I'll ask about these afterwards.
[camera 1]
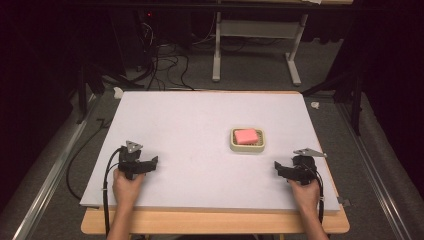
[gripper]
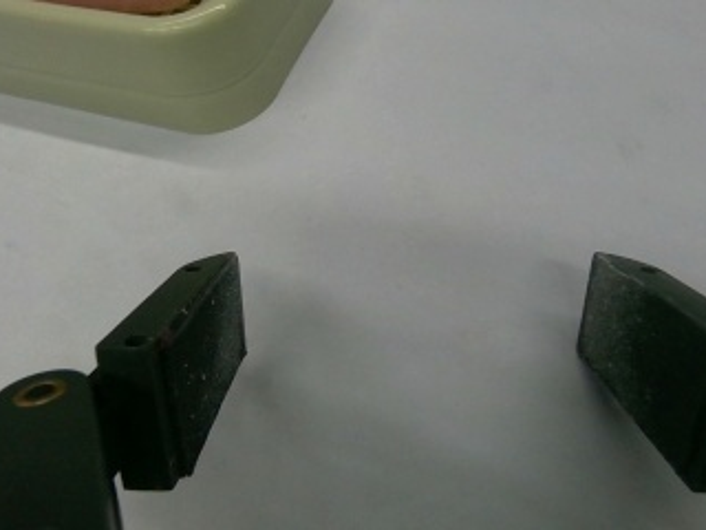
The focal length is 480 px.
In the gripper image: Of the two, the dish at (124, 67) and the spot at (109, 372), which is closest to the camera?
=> spot at (109, 372)
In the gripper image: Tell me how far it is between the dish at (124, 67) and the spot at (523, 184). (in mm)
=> 112
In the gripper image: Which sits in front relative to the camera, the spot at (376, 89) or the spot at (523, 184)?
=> spot at (523, 184)
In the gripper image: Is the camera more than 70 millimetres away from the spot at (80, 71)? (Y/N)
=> Y
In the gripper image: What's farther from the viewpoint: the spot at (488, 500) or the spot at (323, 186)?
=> spot at (323, 186)
